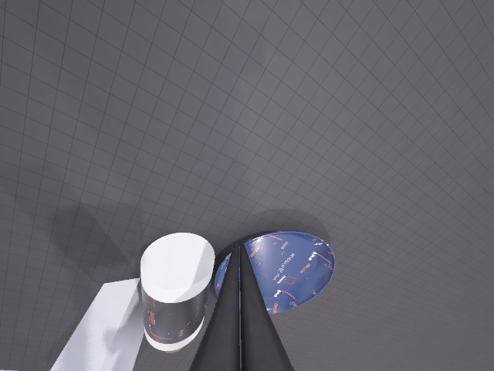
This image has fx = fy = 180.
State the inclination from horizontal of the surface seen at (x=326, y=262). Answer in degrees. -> 41
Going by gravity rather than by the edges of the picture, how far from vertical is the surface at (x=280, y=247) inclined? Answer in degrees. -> 90
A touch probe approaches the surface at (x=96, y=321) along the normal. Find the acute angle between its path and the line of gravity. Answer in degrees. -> 90
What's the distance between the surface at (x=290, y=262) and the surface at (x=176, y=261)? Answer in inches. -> 4.9
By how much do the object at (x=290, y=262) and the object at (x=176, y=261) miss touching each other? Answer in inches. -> 0.3
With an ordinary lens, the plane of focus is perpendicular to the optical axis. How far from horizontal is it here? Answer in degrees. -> 28
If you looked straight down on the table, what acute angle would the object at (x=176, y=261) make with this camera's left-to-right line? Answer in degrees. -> 78
